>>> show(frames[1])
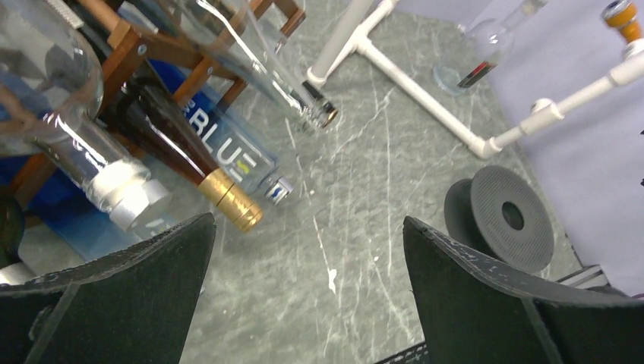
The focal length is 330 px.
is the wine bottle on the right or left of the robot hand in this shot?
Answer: left
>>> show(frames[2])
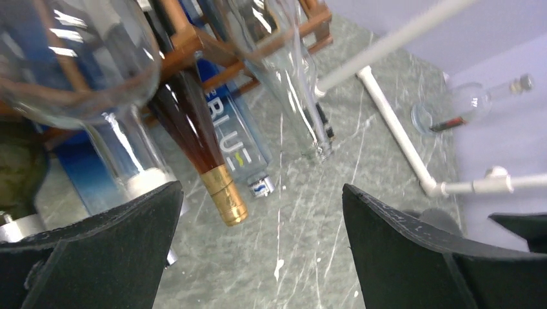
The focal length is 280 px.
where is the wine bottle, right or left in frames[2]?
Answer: left
